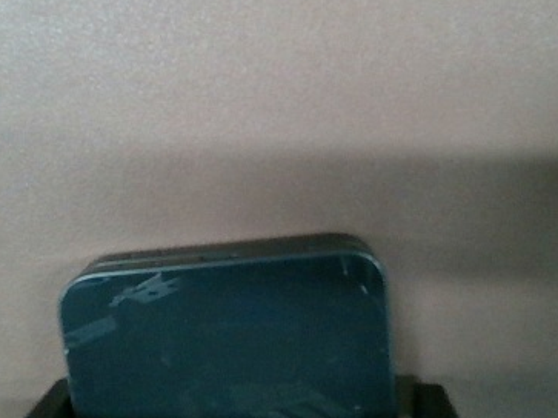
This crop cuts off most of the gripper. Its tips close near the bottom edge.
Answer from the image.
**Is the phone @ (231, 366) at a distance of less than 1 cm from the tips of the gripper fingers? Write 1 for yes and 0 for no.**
0

